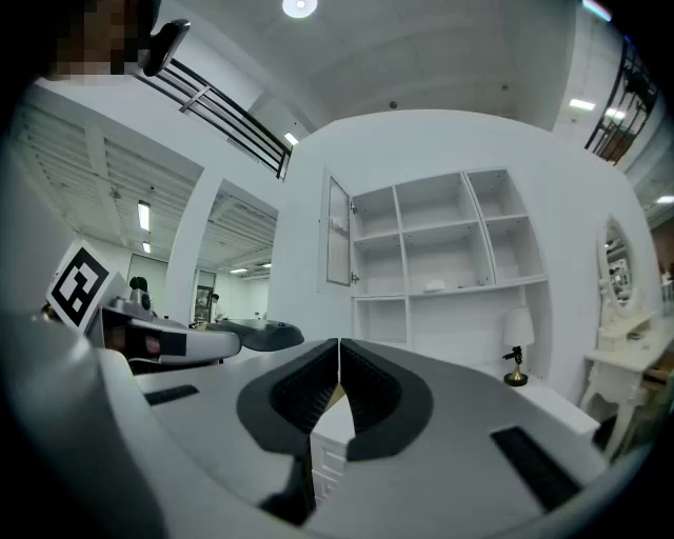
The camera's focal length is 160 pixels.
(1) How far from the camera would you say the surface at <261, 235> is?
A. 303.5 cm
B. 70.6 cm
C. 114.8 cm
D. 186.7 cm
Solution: A. 303.5 cm
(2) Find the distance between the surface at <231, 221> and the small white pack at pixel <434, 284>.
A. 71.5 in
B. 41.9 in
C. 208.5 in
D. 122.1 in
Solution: D. 122.1 in
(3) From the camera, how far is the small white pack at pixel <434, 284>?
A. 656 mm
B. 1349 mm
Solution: A. 656 mm
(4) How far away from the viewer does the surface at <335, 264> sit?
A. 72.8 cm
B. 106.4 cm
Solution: A. 72.8 cm
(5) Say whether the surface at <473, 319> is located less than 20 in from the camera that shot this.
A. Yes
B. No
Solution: B. No
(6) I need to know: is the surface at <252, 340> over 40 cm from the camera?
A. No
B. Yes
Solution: B. Yes
